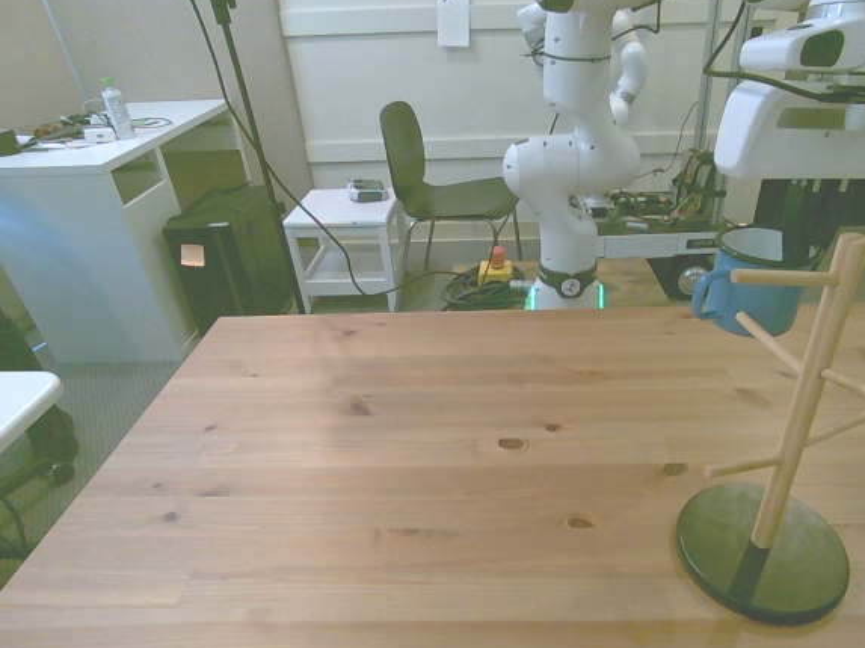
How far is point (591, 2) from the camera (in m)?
0.821
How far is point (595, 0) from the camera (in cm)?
81.9
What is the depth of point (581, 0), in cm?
81.6
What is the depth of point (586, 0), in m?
0.817
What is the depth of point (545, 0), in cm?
81.4
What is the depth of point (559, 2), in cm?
81.1
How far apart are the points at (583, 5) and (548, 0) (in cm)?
5.4
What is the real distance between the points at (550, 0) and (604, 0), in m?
0.079
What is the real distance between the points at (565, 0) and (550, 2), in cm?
2.1
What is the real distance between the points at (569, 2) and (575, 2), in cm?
0.9
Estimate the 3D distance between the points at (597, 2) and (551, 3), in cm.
6.5
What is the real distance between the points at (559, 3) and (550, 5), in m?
0.013
